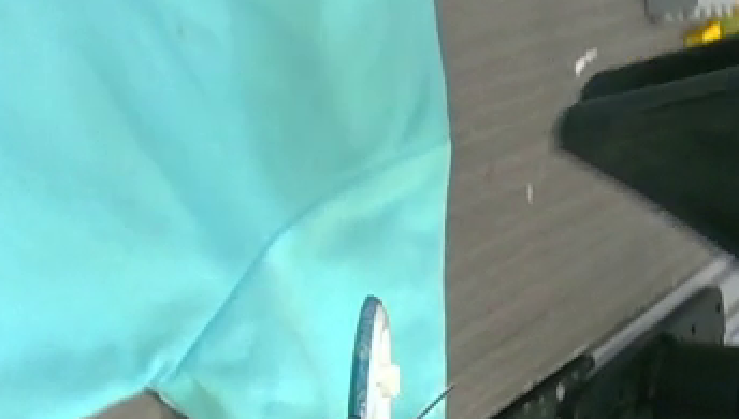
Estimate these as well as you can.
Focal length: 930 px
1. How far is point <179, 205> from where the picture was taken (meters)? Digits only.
0.308
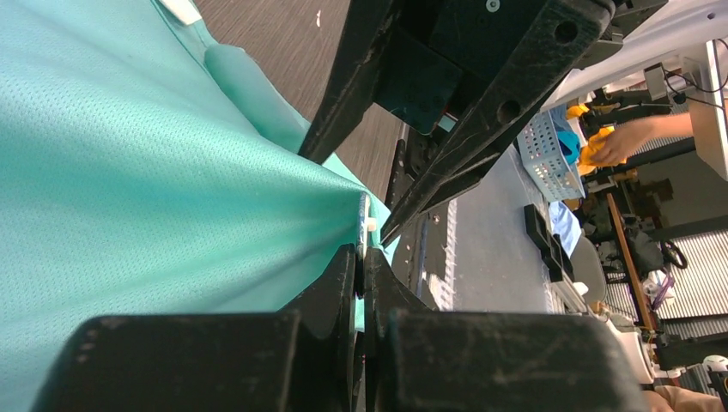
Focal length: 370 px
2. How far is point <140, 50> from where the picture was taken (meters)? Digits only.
0.216
